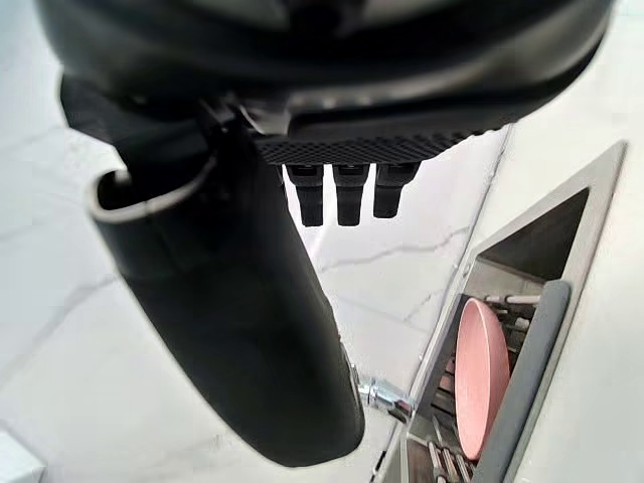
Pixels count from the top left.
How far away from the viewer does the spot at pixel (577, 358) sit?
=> About 158 millimetres.
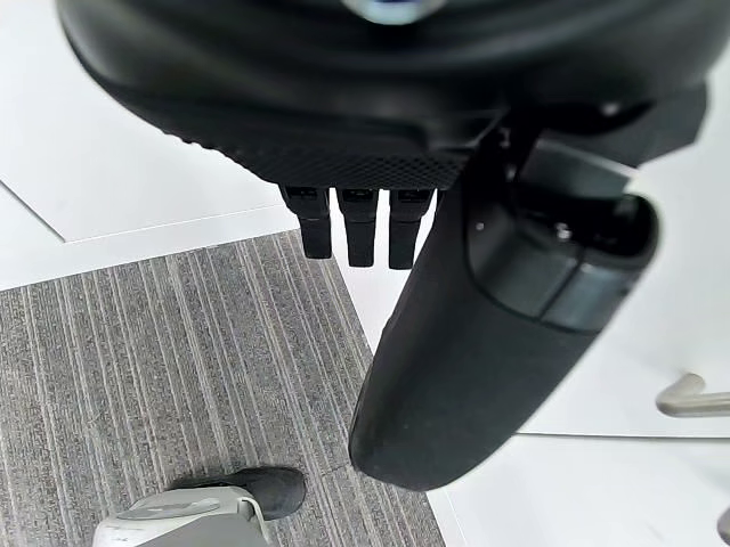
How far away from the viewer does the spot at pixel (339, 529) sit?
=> About 528 millimetres.
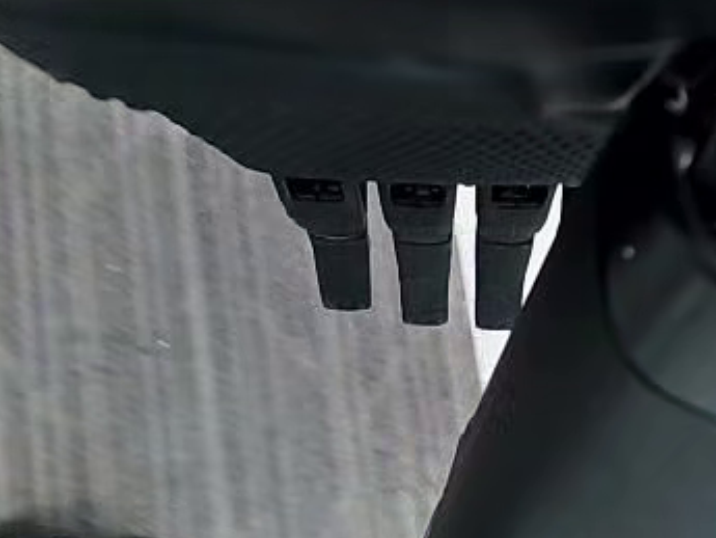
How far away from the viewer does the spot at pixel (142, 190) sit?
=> About 631 millimetres.
